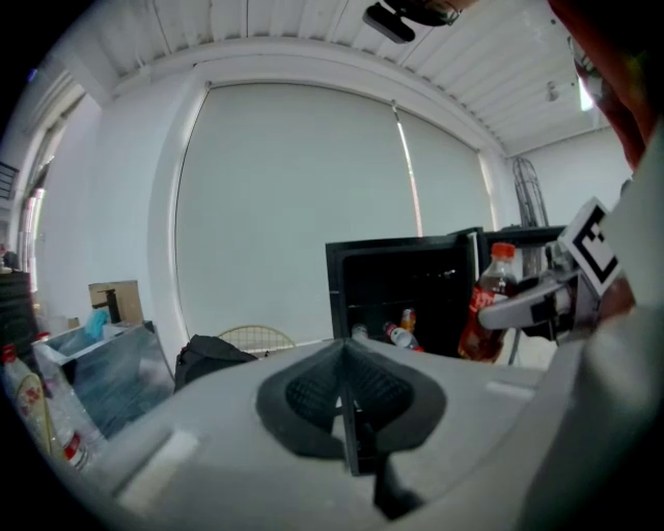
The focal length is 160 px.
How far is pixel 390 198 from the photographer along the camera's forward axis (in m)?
1.08

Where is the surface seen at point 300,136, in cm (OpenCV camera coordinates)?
(-25.6, -86.2, 88.8)

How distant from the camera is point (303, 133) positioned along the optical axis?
89.3cm

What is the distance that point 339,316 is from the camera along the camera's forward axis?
1.118 feet

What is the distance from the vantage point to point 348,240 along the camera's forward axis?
0.99 metres

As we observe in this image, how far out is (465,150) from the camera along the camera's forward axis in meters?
1.49

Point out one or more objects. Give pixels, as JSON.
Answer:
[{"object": "fridge", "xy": [409, 286]}, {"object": "bottle", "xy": [489, 302]}]

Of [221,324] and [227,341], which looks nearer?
[227,341]

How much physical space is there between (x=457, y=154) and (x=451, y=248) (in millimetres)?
2054

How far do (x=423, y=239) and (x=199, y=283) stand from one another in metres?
1.09

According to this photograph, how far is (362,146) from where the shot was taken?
1.02 metres

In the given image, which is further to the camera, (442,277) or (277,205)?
(277,205)

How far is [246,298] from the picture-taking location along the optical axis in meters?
0.82

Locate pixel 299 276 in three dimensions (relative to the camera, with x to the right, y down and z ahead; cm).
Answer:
(-22.7, 8.6, 90.6)

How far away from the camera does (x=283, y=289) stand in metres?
0.88

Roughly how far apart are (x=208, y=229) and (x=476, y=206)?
2598 mm

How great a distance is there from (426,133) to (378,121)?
0.64 metres

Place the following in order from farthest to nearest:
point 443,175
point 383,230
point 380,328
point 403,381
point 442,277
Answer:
point 443,175, point 383,230, point 380,328, point 442,277, point 403,381
